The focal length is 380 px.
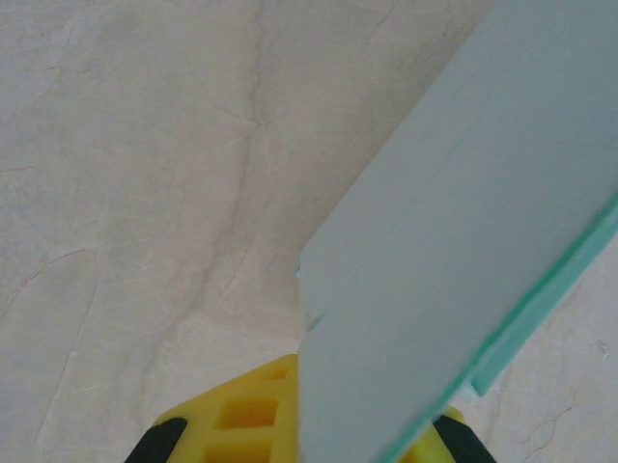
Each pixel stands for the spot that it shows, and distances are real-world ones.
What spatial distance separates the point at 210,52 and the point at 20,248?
0.502ft

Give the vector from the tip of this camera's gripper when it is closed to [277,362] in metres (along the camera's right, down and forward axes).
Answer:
(-0.007, -0.006, -0.007)

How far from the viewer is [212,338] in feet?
0.705

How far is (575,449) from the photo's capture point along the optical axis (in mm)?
218

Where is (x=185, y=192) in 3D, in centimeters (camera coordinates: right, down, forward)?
(-6.5, -2.2, 20.9)

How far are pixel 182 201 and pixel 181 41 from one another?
86 mm

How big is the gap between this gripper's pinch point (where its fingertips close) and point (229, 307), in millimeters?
128

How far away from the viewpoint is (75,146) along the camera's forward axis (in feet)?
0.680

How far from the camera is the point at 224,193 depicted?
20.9cm

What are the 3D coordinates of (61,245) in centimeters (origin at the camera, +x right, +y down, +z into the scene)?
(-13.6, 0.7, 21.2)

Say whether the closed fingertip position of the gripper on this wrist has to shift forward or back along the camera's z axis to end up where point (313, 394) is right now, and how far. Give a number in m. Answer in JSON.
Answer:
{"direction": "back", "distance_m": 0.023}

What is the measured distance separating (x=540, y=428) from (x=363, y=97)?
214mm

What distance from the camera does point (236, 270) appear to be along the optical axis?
212mm

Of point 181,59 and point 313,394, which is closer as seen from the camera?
point 313,394

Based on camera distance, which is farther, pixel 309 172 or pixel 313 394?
pixel 309 172

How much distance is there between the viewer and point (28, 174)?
209 millimetres

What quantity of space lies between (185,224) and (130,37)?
105 mm

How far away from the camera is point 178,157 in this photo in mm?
207

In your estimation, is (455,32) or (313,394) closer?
(313,394)

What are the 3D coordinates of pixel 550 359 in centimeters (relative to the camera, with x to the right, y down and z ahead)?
(14.1, 7.2, 21.4)

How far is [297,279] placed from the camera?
208 mm

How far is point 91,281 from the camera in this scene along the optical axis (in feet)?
0.699

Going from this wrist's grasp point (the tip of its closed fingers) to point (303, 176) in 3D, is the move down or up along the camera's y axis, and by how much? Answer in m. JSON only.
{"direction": "up", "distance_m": 0.066}

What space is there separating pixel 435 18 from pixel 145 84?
0.160 m
